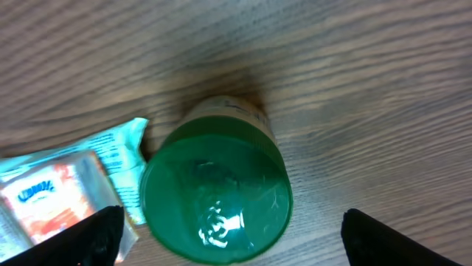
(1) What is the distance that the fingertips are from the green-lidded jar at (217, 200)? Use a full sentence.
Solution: From the fingertips, the distance to the green-lidded jar at (217, 200) comes to 0.010 meters.
